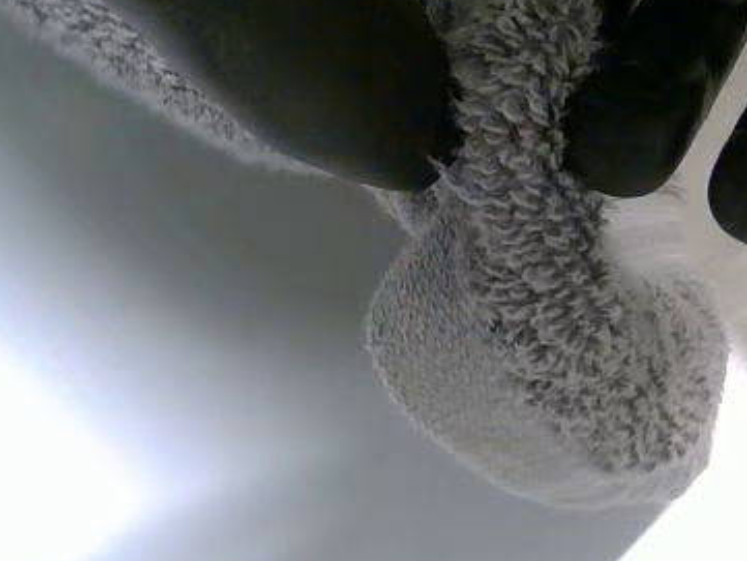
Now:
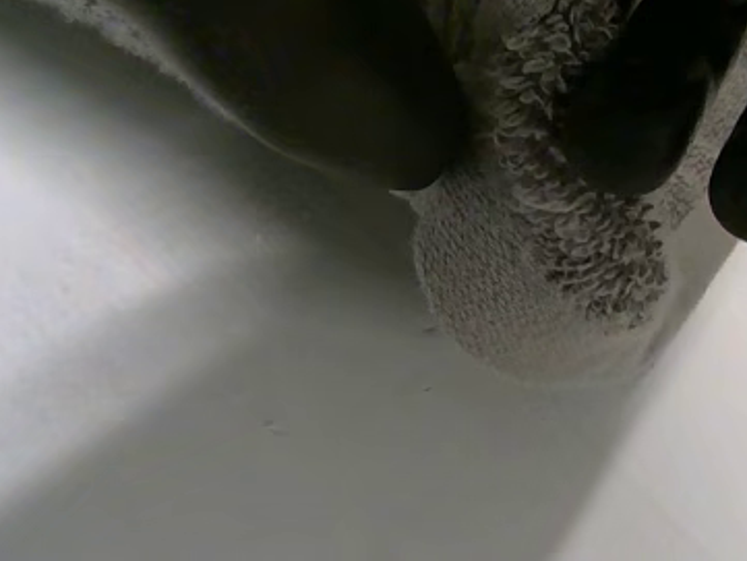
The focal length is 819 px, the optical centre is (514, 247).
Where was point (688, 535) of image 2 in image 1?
out of view
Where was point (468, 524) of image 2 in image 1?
out of view
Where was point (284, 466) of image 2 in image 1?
out of view
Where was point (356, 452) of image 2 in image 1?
out of view
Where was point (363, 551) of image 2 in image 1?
out of view
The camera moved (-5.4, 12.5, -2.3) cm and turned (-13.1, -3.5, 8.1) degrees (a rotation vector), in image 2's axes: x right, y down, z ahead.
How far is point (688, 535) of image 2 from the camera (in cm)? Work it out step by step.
Match in image 1: out of view, so can't triangulate
Estimated depth ≈ 18.0 cm
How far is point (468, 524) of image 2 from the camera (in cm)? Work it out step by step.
Match in image 1: out of view, so can't triangulate
Estimated depth ≈ 15.7 cm
